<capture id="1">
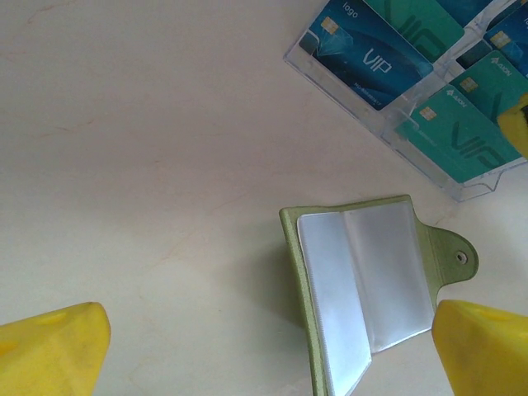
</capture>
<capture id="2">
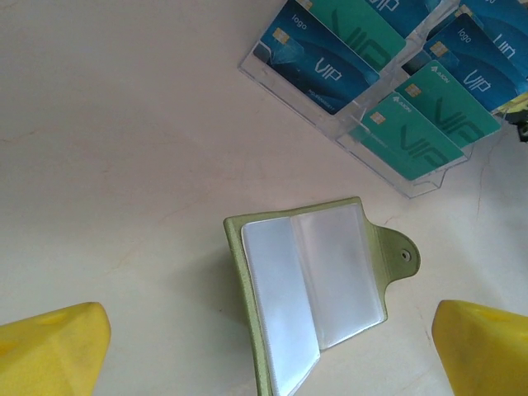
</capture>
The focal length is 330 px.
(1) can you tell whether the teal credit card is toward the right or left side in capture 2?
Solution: Right.
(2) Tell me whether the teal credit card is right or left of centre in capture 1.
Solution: Right.
